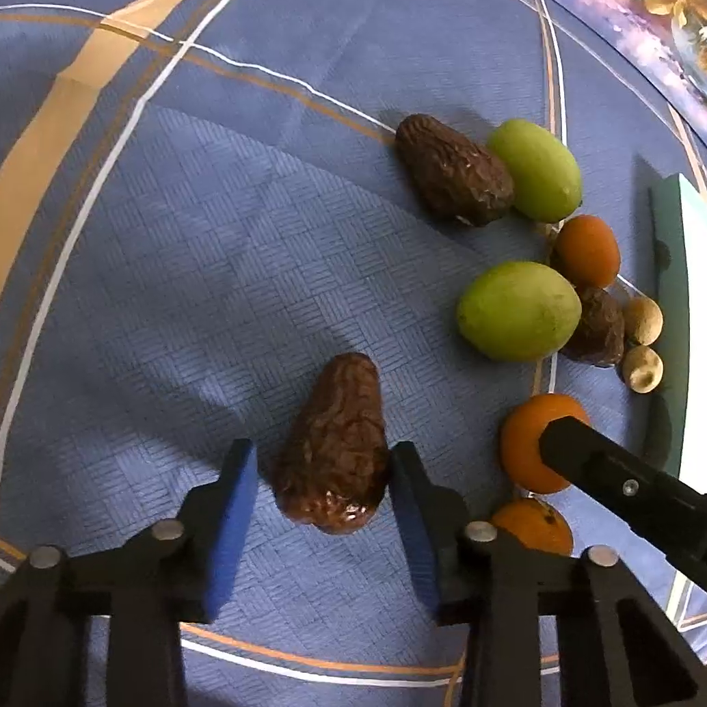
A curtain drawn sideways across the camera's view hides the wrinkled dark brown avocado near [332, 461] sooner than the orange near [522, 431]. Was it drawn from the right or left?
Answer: Left.
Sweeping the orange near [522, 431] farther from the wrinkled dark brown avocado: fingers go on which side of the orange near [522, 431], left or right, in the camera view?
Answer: Left.
